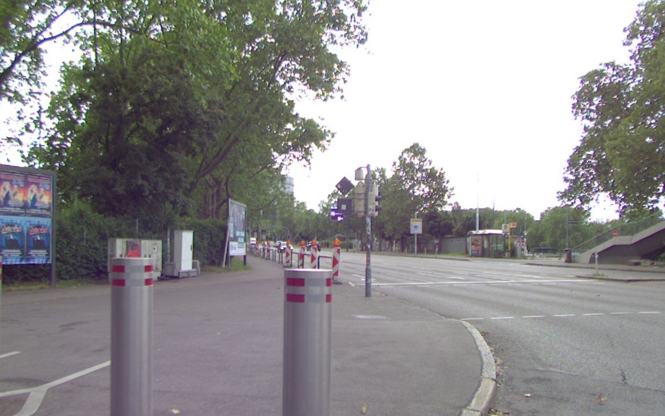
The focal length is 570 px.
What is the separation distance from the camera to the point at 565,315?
1183 cm

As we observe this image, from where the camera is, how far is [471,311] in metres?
12.7

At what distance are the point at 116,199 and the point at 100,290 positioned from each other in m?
8.15

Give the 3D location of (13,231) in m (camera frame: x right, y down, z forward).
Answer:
(-9.11, 0.63, 15.45)

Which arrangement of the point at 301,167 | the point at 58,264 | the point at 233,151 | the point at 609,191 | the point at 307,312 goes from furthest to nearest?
the point at 609,191, the point at 301,167, the point at 233,151, the point at 58,264, the point at 307,312

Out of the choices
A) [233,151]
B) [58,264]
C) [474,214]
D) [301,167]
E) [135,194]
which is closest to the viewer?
[58,264]

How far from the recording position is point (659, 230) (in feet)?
134

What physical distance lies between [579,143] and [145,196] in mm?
39639

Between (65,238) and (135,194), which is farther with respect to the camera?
(135,194)

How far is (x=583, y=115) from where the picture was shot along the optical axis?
49.9 m

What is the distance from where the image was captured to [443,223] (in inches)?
2803

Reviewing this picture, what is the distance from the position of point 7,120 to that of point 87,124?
1403cm

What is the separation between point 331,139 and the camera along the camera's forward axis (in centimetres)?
3971

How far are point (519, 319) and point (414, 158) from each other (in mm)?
68209

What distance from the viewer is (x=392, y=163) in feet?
261

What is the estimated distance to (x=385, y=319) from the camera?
10.2 meters

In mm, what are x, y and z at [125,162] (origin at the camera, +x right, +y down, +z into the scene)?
(-8176, -1742, 21861)

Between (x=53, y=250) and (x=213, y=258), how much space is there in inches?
452

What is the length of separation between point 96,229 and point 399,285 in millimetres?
11017

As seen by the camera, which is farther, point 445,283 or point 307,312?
point 445,283

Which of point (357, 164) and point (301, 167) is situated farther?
point (301, 167)

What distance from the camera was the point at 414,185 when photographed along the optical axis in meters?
75.9

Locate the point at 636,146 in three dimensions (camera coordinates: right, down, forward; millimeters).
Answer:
(18016, -3441, 35835)
